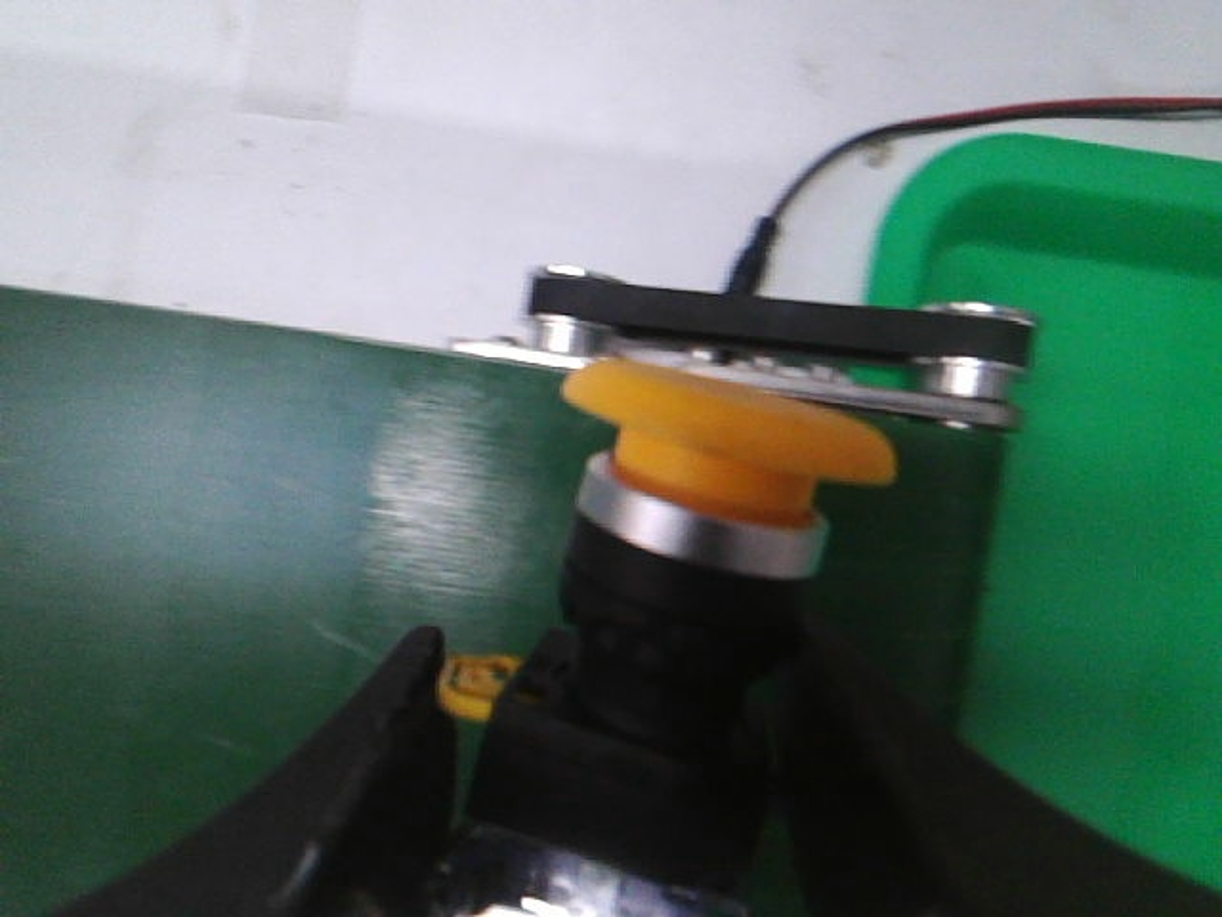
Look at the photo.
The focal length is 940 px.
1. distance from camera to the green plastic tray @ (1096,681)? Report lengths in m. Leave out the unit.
0.280
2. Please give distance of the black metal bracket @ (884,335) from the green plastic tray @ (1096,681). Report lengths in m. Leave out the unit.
0.141
